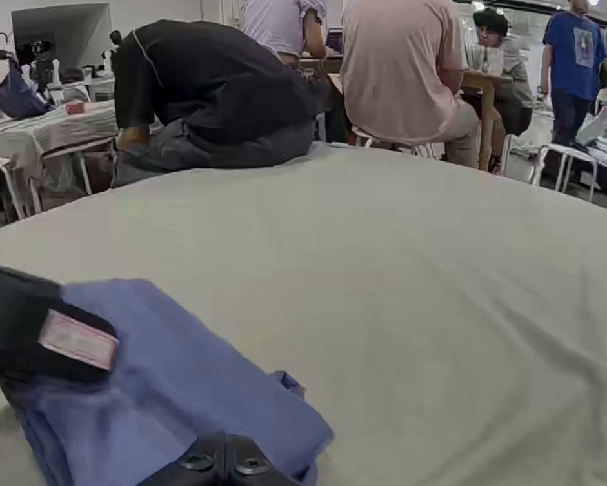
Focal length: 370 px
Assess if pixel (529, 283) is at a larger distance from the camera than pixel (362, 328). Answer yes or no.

Yes.

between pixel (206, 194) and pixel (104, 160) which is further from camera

Pixel (104, 160).

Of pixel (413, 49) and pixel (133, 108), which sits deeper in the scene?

Pixel (413, 49).

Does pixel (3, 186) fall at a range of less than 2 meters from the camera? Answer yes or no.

Yes.

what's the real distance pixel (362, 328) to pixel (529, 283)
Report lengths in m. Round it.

0.23 meters.

